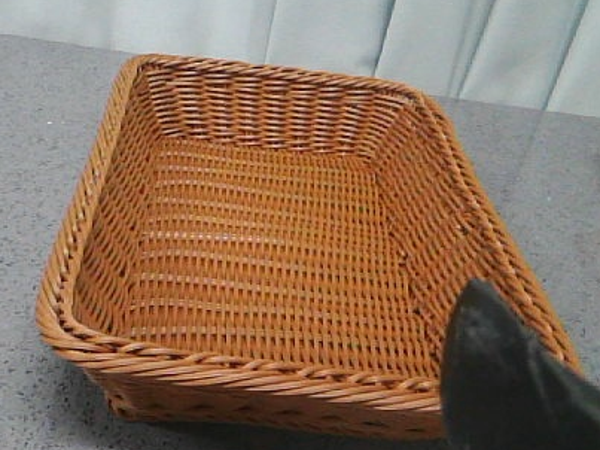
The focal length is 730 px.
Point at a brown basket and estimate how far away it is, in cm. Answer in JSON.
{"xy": [277, 230], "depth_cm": 48.7}
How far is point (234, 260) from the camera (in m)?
0.45
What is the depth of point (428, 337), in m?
0.41
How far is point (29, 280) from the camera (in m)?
0.43
